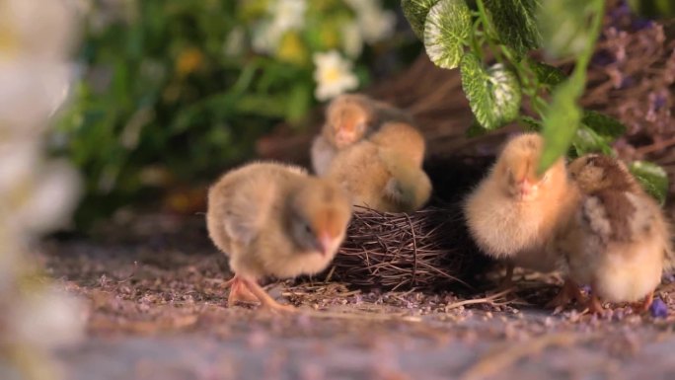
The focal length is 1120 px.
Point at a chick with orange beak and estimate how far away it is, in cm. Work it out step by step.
Location: (275, 226)
Edge pixels: (220, 248), (346, 194)
Span in the image = √((346 − 220)² + (248 − 194)²) = 137 px
Physical span ≈ 7.1 cm
Distance from the camera = focal length × physical span / span in the image = 1120 × 7.1 / 137 = 58.0 cm
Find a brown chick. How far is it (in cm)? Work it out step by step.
Location: (614, 235)
Edge pixels: (596, 154), (626, 300)
Span in the image = √((626 − 596)² + (300 − 154)²) = 149 px
Physical span ≈ 7.9 cm
Distance from the camera = focal length × physical span / span in the image = 1120 × 7.9 / 149 = 59.4 cm
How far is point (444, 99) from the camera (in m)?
0.848
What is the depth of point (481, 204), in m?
0.631
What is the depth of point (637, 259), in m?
0.580
